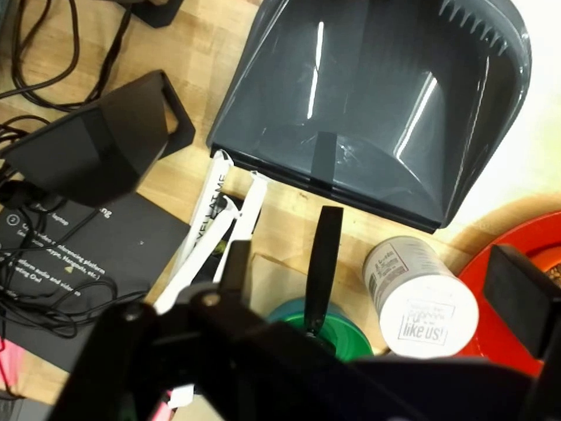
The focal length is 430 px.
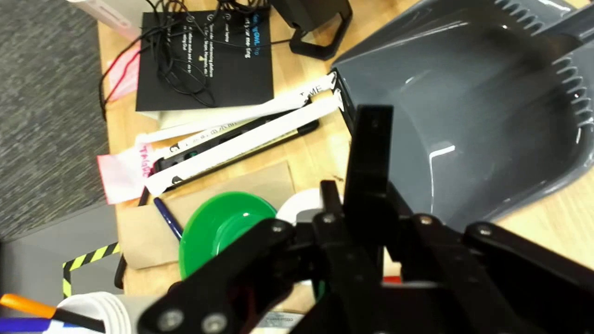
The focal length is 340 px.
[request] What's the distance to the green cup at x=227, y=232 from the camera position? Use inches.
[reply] 15.2
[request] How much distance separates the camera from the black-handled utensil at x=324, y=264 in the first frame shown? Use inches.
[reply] 13.1
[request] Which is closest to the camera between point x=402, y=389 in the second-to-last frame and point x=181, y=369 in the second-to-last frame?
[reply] point x=402, y=389 in the second-to-last frame
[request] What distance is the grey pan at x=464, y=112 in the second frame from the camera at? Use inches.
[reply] 13.4
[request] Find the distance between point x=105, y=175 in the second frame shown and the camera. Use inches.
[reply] 18.1
